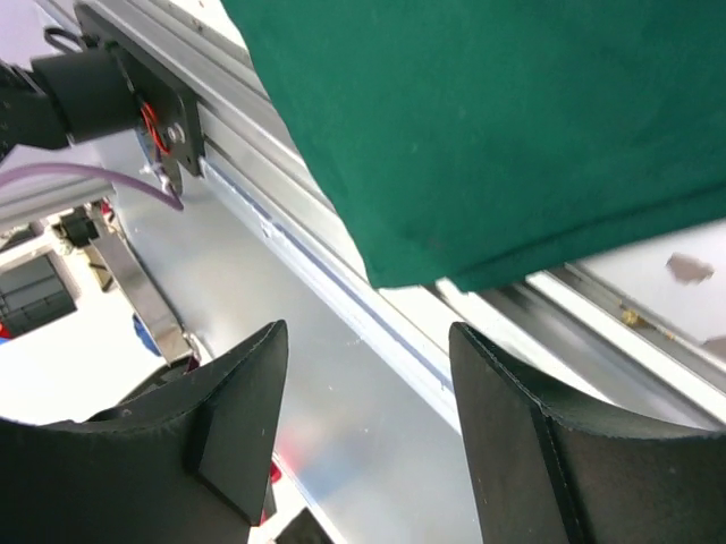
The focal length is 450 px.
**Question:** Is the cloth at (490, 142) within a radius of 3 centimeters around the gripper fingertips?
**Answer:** No.

